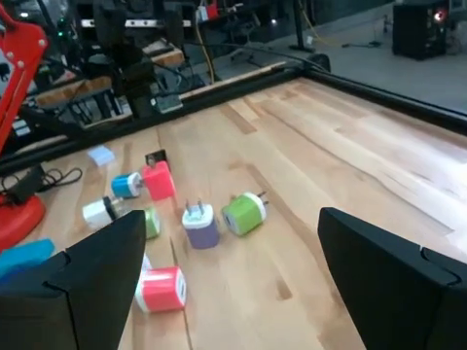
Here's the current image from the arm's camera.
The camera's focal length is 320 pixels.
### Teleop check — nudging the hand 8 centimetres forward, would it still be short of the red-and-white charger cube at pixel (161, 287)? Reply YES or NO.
YES.

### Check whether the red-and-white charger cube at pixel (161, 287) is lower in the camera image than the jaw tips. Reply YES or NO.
YES.

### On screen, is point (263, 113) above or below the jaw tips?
Above.

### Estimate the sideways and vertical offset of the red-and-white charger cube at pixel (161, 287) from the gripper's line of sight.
5.2 centimetres left and 12.4 centimetres down.

